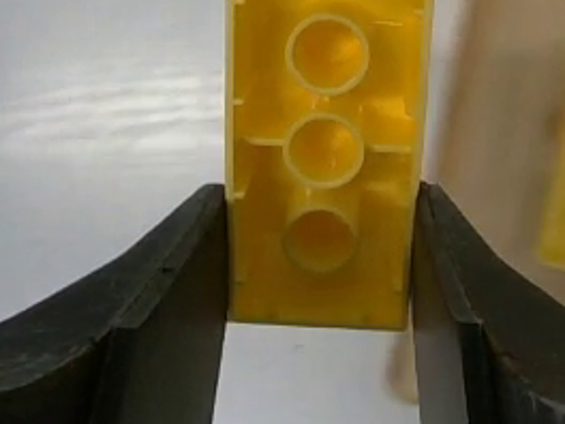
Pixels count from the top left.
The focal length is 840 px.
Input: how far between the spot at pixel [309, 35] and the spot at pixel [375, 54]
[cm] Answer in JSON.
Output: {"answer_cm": 1.1}
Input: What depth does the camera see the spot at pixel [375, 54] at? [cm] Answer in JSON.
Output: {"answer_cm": 13.2}
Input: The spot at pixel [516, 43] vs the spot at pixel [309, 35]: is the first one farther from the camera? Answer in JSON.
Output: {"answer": true}
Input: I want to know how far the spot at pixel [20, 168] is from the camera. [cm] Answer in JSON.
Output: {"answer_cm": 29.2}
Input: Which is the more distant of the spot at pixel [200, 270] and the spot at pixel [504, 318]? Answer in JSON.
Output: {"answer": "spot at pixel [200, 270]"}
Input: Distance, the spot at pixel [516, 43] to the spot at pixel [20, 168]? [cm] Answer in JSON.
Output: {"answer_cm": 17.1}
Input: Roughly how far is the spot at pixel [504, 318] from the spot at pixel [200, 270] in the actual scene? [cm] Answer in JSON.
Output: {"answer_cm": 4.7}
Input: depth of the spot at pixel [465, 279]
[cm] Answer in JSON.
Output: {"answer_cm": 10.0}
